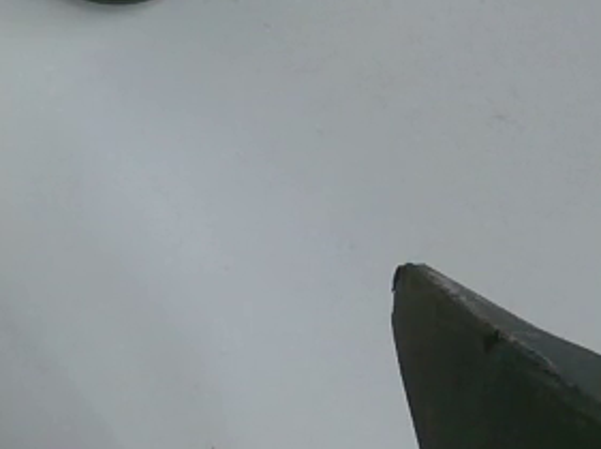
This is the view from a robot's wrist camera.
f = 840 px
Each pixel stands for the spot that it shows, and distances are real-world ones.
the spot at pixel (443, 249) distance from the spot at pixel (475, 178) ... 0.035 m
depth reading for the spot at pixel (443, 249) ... 0.368 m
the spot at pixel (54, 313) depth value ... 0.332 m
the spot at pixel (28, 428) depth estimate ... 0.322 m
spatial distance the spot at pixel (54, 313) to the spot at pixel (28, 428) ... 0.047 m
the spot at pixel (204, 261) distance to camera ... 0.348 m
